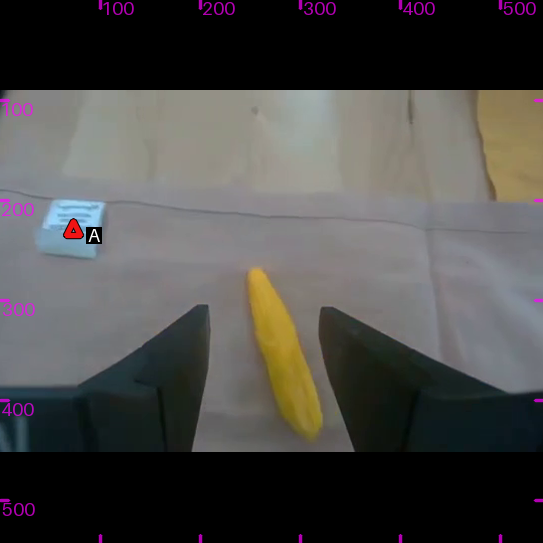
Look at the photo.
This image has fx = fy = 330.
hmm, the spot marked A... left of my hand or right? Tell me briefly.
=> Left, I think.
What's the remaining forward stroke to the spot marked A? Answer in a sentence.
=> I'd say 4.9 centimeters.
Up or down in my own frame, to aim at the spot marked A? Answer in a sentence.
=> Camera frame says up.
